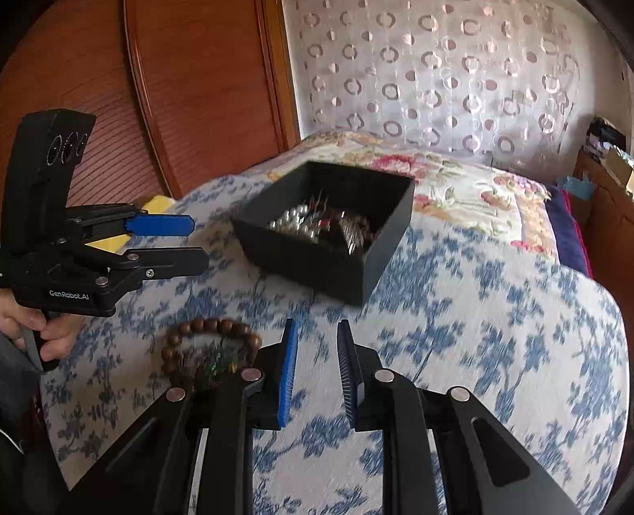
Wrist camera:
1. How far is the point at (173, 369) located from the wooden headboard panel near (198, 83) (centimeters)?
Approximately 106 centimeters.
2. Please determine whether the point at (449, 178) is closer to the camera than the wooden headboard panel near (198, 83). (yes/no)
No.
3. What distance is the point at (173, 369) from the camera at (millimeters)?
Approximately 162 millimeters.
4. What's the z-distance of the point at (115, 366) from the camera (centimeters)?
Approximately 16 centimeters.
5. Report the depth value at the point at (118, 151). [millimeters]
Approximately 601 millimeters.
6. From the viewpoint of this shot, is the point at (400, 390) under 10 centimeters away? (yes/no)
Yes.
